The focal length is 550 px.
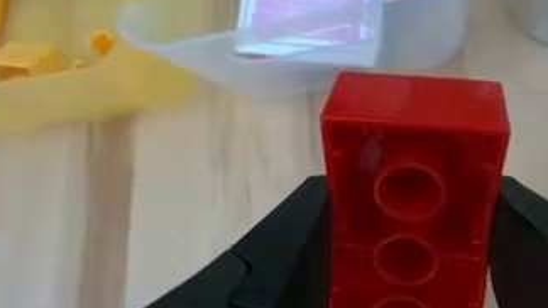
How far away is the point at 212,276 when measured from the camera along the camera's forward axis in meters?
0.069

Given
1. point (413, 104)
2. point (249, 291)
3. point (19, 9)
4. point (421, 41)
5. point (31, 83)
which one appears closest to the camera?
point (249, 291)

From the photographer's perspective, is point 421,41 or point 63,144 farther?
point 63,144

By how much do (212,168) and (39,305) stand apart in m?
0.111

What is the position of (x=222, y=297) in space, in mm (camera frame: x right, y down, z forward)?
(-5, 16, 64)

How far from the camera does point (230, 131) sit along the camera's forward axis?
0.925 feet

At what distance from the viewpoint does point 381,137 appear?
9.0cm

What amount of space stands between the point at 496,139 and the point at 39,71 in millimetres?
267

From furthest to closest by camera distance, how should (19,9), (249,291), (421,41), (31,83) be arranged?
(19,9) > (31,83) > (421,41) > (249,291)

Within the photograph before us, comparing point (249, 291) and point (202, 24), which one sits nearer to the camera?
point (249, 291)

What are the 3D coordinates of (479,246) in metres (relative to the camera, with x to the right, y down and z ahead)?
(0.037, 0.017, 0.096)

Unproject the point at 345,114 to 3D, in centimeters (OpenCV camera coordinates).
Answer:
(1.2, -0.7, 9.1)

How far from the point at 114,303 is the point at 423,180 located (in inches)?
8.86

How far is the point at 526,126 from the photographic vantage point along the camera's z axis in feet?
0.733

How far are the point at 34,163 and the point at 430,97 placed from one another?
28.2cm

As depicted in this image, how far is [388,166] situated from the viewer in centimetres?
9.1

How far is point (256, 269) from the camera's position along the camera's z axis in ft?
0.230

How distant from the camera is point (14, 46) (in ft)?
1.025

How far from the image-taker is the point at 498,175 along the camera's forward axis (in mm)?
87

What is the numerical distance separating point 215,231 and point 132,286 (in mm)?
49

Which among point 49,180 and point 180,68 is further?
point 49,180

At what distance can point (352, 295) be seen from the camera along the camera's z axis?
108 millimetres
